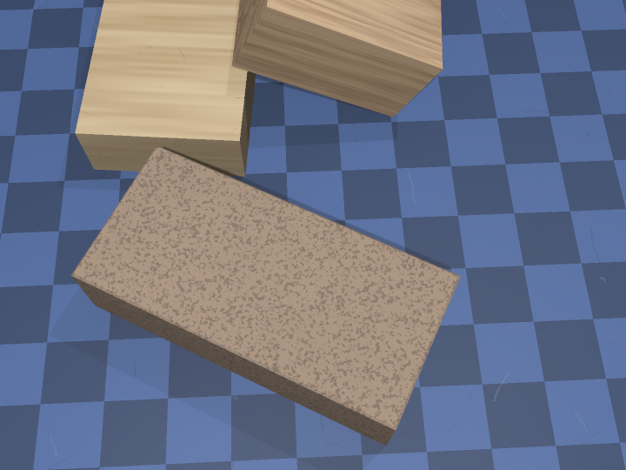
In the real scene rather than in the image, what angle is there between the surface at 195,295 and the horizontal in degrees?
0°

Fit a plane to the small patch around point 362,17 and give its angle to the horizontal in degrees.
24°

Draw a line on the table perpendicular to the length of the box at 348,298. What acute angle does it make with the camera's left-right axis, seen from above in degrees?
65°

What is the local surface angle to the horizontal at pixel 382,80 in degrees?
90°

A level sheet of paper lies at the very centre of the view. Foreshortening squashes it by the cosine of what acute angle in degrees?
25°

